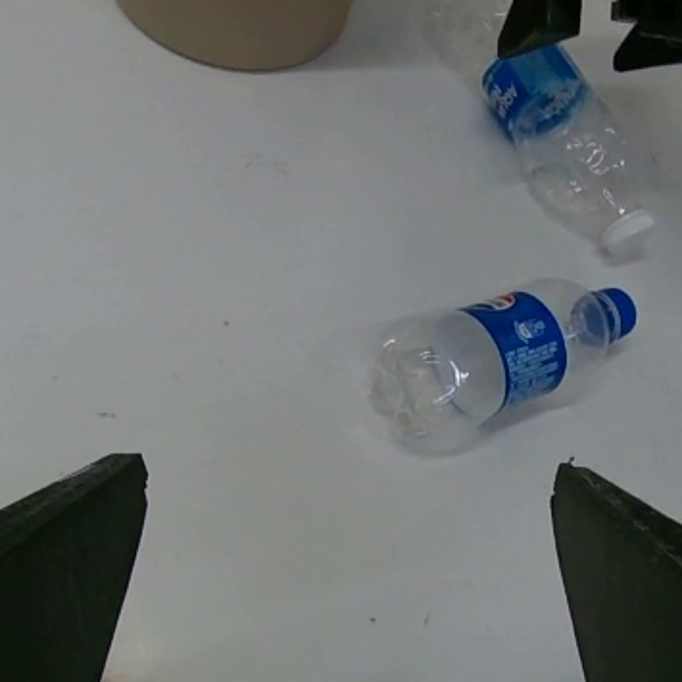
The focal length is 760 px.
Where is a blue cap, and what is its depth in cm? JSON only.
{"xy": [619, 310], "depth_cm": 42.1}
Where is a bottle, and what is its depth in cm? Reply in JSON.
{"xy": [573, 148], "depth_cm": 48.7}
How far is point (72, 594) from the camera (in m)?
0.116
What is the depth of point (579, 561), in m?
0.130
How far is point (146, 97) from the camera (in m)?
0.444
